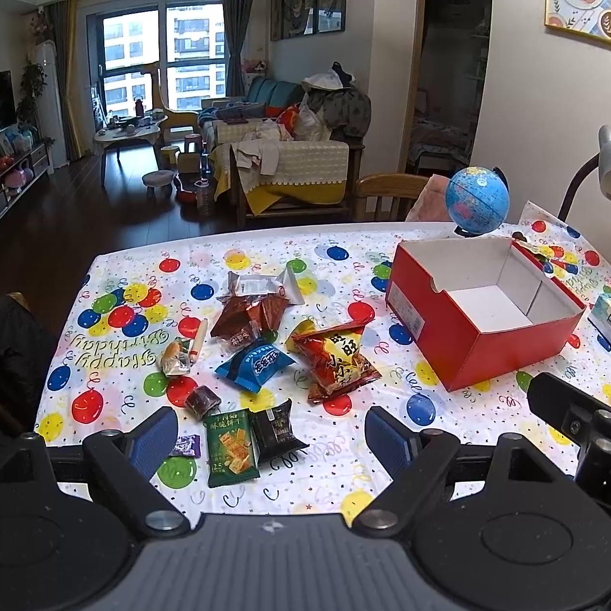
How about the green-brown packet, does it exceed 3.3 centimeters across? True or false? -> true
